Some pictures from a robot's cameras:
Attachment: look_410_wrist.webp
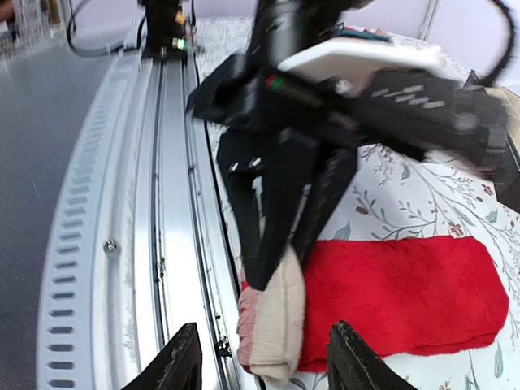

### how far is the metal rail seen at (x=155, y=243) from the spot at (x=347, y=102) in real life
Approx. 14.2 centimetres

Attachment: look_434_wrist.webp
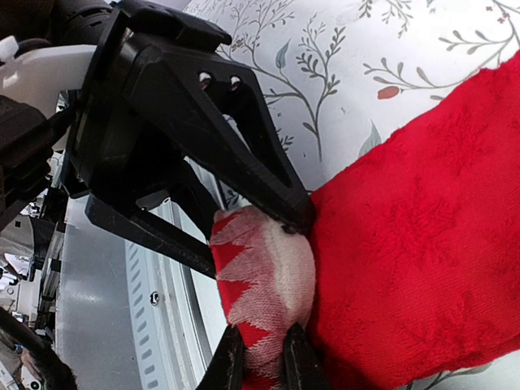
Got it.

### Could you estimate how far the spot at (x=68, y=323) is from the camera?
Approx. 35.3 centimetres

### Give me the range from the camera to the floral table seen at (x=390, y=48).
Approx. 11.3 centimetres

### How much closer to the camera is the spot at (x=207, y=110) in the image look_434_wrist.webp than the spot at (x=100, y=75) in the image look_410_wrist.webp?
24.0 centimetres

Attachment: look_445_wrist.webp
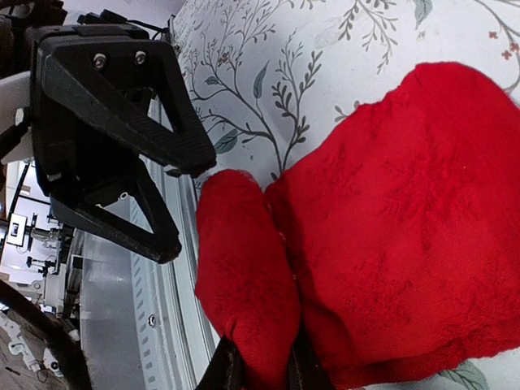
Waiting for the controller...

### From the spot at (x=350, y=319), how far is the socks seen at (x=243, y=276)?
Approx. 3.6 centimetres

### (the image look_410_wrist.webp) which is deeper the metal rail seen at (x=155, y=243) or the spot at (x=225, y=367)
The metal rail seen at (x=155, y=243)

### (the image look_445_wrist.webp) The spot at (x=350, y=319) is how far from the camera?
Approx. 7.5 centimetres

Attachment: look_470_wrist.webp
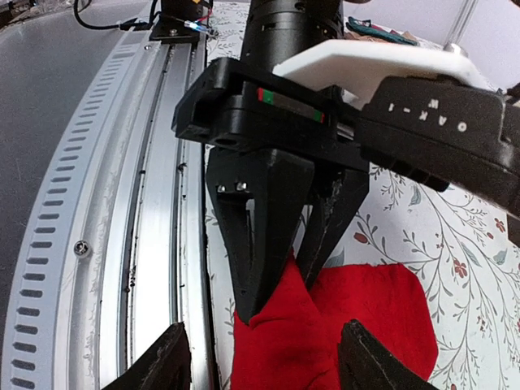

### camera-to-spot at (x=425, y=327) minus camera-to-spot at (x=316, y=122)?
Approx. 3.2 centimetres

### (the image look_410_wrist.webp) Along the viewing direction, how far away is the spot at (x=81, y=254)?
Approx. 15.3 centimetres

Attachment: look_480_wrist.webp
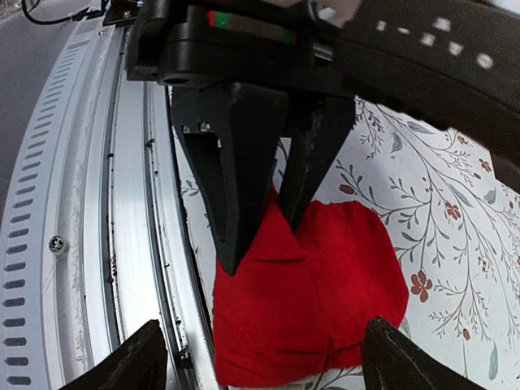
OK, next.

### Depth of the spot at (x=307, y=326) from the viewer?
Approx. 9.1 centimetres

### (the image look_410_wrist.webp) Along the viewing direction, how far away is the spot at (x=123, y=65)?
Approx. 34.3 centimetres

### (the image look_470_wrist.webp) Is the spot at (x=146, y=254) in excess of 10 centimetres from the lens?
Yes

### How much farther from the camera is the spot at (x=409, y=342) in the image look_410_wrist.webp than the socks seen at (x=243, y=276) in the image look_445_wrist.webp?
3.7 centimetres

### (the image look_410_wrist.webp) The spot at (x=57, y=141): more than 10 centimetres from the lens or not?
Yes

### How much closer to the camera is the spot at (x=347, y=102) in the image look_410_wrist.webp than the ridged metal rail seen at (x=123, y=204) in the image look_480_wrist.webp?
2.3 centimetres

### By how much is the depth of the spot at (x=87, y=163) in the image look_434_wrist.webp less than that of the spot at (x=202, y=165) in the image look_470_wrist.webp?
10.1 centimetres

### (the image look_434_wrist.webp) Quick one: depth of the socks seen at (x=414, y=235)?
Approx. 7.4 centimetres

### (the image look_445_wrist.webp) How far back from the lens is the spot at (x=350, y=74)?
Approx. 11.2 centimetres

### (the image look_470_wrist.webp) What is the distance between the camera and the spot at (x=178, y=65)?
Approx. 28.9 centimetres

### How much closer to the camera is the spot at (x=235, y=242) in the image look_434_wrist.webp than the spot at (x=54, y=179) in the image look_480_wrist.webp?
5.4 centimetres

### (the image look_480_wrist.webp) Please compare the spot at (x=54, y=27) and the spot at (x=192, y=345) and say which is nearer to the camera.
The spot at (x=192, y=345)

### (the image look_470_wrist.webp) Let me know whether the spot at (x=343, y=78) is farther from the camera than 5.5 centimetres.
Yes

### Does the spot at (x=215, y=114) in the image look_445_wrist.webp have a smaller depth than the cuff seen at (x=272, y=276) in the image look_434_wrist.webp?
No

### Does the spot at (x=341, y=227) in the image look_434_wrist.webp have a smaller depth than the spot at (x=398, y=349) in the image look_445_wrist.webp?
No

